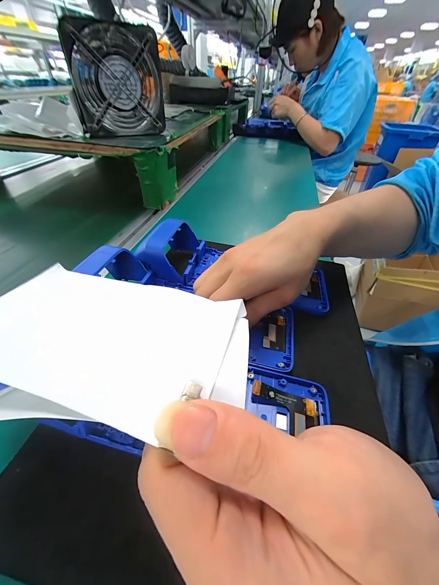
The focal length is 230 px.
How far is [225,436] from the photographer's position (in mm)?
76

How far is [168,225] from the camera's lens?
0.936 feet

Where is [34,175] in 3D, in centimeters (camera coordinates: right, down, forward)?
(-48.1, -30.5, 60.8)

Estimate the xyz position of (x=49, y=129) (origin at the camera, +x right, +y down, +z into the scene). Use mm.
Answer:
(-306, -292, 418)

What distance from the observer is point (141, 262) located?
0.860ft

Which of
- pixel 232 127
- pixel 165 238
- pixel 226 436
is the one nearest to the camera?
pixel 226 436

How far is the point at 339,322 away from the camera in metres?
0.255

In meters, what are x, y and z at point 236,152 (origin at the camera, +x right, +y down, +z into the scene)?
(0.063, -0.521, 0.866)

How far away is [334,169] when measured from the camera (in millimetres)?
1090

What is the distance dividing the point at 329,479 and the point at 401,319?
129.8 centimetres

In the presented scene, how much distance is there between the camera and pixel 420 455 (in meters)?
0.249

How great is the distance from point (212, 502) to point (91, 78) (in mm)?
573

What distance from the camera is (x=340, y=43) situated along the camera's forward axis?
0.842 meters

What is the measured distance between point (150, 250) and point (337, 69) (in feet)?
3.554

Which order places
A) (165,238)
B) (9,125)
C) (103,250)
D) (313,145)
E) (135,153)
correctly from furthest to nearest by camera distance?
(313,145)
(9,125)
(135,153)
(165,238)
(103,250)

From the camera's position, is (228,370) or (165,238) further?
(165,238)

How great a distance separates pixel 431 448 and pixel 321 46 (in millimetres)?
1251

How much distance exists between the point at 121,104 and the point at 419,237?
1.730 ft

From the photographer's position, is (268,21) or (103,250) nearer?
(103,250)

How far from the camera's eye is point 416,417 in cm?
27.5

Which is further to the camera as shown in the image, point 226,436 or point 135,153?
point 135,153

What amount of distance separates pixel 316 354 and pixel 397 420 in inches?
6.85

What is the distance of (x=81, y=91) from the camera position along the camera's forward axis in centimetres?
40.8
